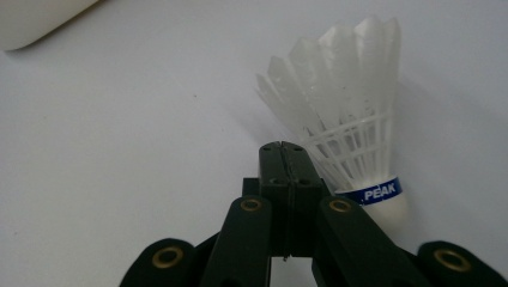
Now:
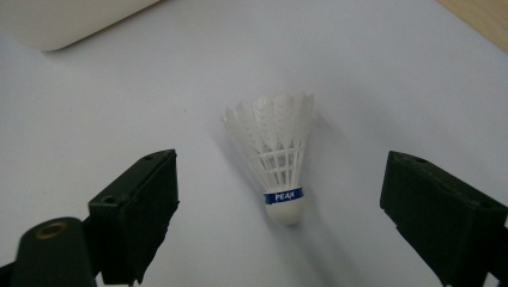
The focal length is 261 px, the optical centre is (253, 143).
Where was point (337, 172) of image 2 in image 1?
[433, 149]
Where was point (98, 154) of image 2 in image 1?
[85, 171]
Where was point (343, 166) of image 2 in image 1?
[440, 139]
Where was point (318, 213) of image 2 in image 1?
[419, 214]
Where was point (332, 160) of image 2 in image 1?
[421, 133]
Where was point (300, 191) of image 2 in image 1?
[398, 184]
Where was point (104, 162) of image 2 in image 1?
[93, 179]
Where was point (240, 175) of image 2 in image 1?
hidden
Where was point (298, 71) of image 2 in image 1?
[341, 21]
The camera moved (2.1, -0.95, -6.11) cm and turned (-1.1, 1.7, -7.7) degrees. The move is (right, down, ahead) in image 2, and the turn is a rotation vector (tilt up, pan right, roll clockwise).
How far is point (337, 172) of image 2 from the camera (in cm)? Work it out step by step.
In image 1: (433, 149)
Lens distortion: small
With the camera's turn undone = (433, 149) rotated by (1.1, -1.7, 7.7) degrees = (420, 167)
Disparity in x = 420 − 337 = 83 px
Pixels from centre = 420 − 253 = 167 px
Depth = (focal length × move right − pixels from centre × move ahead) ÷ disparity = (261 × 2.1 − 167 × (-6.11)) ÷ 83 = (548.1 − (-1020.37)) ÷ 83 = 1568.47 ÷ 83 = 18.9 cm
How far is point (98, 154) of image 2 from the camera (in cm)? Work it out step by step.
In image 1: (85, 171)
Lens distortion: small
With the camera's turn undone = (85, 171) rotated by (1.1, -1.7, 7.7) degrees = (72, 143)
Disparity in x = 72 − 98 = -26 px
Pixels from centre = 72 − 253 = -181 px
Depth = (focal length × move right − pixels from centre × move ahead) ÷ disparity = (261 × 2.1 − (-181) × (-6.11)) ÷ (-26) = (548.1 − 1105.91) ÷ (-26) = -557.81 ÷ (-26) = 21.5 cm
